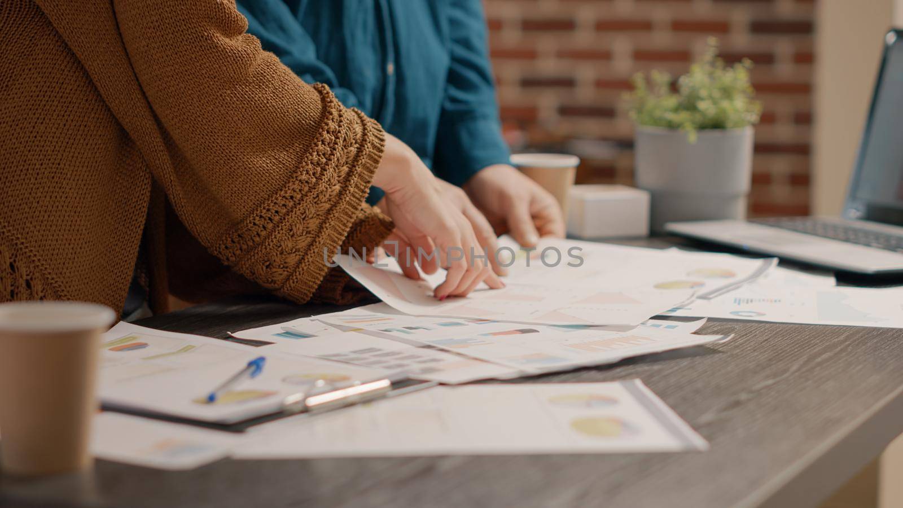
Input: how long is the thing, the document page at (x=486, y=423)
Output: about 0.25 m
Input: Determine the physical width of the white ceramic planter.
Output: about 0.12 m
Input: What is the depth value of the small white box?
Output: about 1.31 m
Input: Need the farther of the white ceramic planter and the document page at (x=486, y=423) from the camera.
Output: the white ceramic planter
